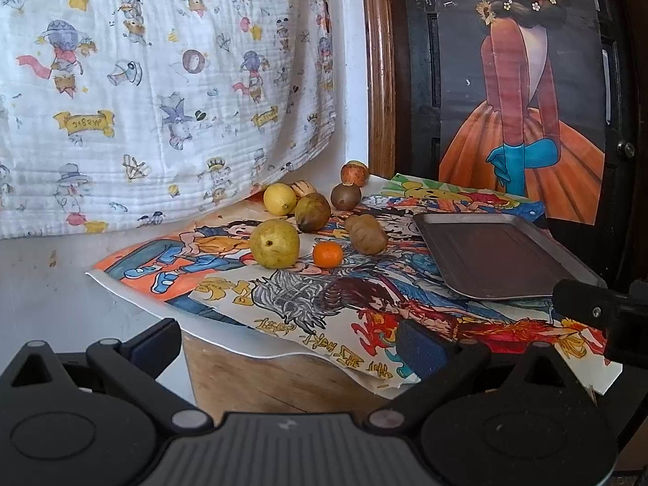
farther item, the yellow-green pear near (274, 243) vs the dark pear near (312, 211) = the dark pear
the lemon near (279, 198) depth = 549 millimetres
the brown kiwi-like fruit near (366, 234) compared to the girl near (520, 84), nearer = the brown kiwi-like fruit
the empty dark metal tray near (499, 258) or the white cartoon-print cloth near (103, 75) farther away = the empty dark metal tray
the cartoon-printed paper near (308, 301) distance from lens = 272 millimetres
